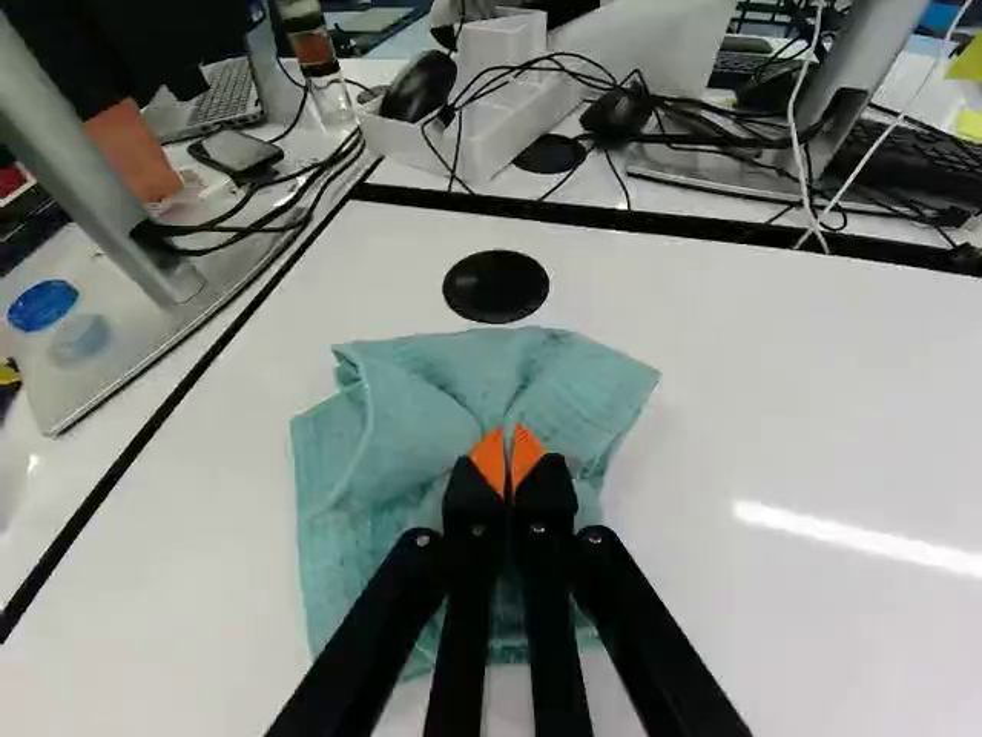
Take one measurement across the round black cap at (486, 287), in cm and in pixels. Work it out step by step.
True span: about 8.6 cm
Endpoints: (442, 287), (548, 287)
Apparent span = 548 - 442 = 106 px
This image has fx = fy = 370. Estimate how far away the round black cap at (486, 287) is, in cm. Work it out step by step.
Depth = focal length * true span / apparent span = 370 * 8.6 / 106 = 30.0 cm
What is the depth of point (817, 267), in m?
0.30
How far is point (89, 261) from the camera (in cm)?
41.3
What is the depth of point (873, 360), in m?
0.25
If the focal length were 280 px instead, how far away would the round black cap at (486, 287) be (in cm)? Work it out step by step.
Depth = focal length * true span / apparent span = 280 * 8.6 / 106 = 22.7 cm
